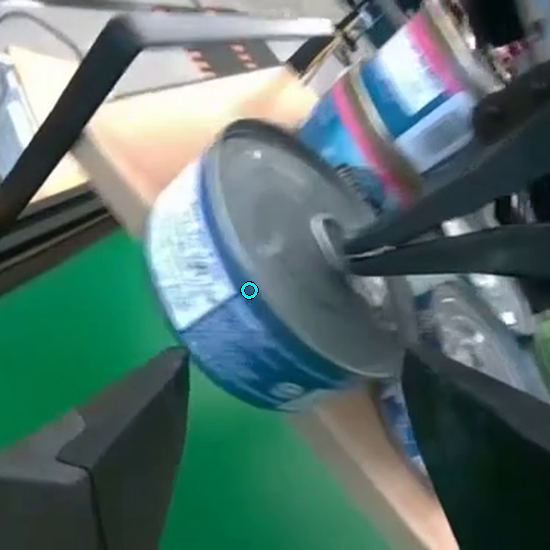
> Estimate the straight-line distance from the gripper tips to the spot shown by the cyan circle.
Approximately 22 millimeters
